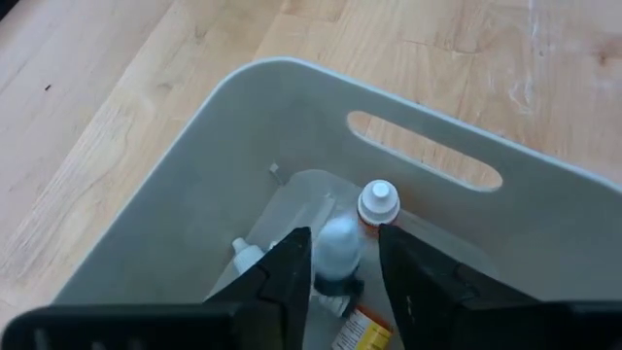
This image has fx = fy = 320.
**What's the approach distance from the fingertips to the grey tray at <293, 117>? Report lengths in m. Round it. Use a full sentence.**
Moving straight along its axis, the tool tip reaches the level of the grey tray at <293, 117> after 0.04 metres.

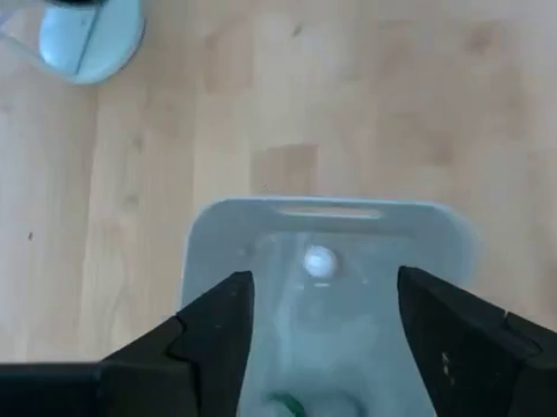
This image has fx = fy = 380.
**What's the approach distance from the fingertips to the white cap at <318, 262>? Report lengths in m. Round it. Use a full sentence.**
Moving straight along its axis, the tool tip reaches the level of the white cap at <318, 262> after 0.12 metres.

